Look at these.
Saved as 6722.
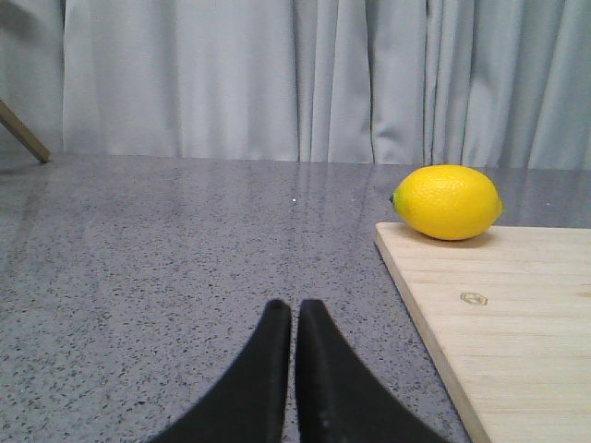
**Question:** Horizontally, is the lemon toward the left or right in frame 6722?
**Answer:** right

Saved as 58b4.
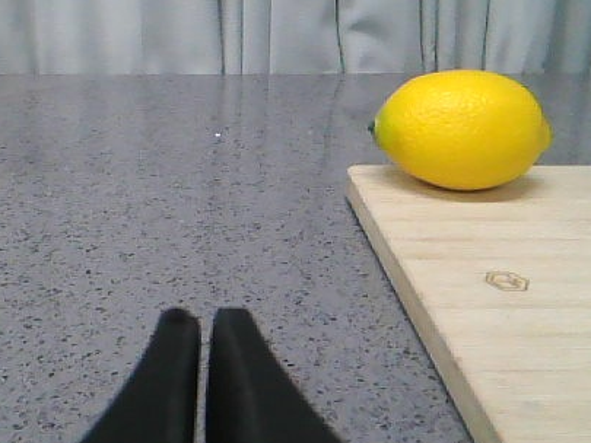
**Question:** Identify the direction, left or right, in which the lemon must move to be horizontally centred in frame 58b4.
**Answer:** left

